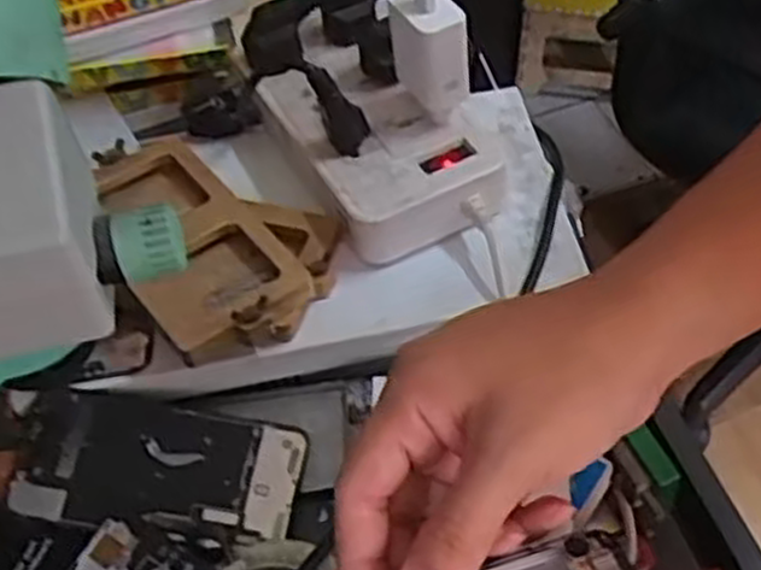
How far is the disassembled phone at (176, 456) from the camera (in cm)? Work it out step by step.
Edges: (20, 454), (302, 476)
Actual size across the line of sight: about 15.0 cm
Size in the image = sqrt((302 - 20)^2 + (476 - 454)^2) = 283 px
Focal length: about 960 px
Depth = focal length * actual size / size in the image = 960 * 15.0 / 283 = 50.9 cm
